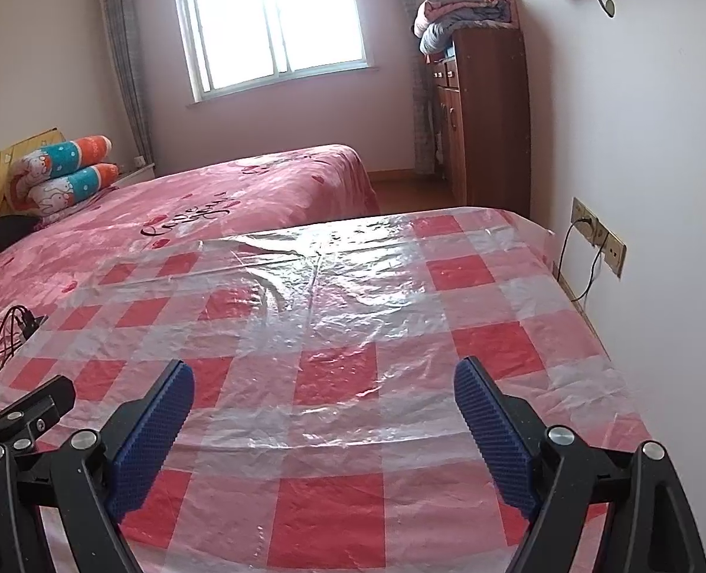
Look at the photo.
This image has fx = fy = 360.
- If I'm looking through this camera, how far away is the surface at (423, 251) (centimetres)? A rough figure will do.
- 38 centimetres.
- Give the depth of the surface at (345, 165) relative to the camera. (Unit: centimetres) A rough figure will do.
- 142 centimetres.
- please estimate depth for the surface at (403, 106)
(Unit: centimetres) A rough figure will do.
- 233 centimetres.
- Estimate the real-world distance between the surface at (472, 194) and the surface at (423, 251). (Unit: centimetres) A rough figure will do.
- 128 centimetres.
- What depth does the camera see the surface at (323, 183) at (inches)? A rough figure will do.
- 45 inches.
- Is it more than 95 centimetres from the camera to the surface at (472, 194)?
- Yes.
